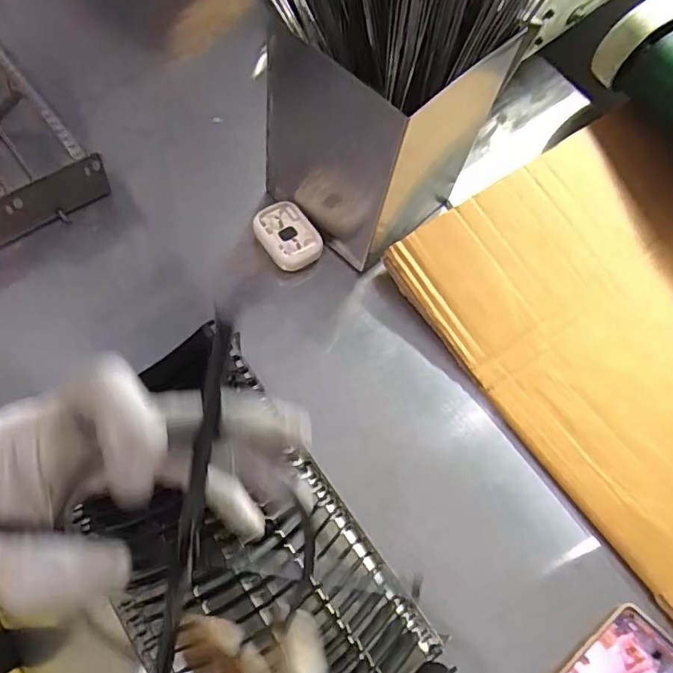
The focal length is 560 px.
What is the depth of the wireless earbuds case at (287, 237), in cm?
59.0
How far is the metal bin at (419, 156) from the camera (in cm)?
55.2
